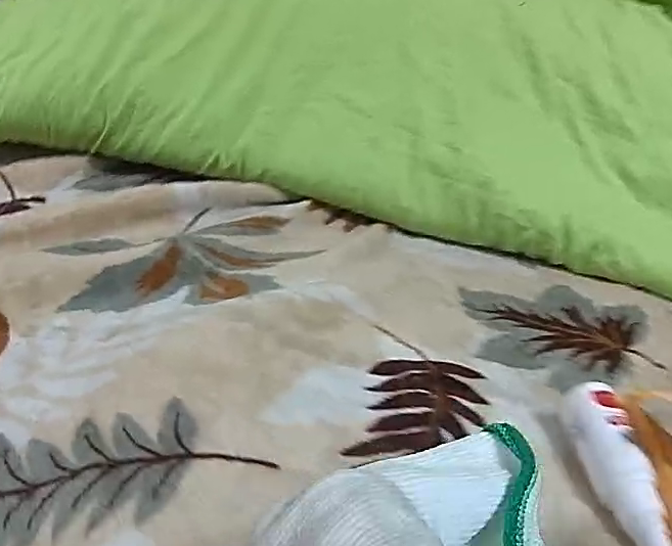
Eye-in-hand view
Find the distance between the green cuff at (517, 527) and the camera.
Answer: 12.0 cm
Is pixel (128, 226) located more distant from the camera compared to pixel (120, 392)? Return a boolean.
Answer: true
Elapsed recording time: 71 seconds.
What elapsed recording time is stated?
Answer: The stated elapsed recording time is 71 seconds.
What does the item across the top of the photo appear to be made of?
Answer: It appears to be made of a soft woven fabric.
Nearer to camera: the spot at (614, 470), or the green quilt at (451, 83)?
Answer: the spot at (614, 470)
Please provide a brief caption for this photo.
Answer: Bedding with a leaf-patterned blanket
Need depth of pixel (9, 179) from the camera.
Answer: 45.6 cm
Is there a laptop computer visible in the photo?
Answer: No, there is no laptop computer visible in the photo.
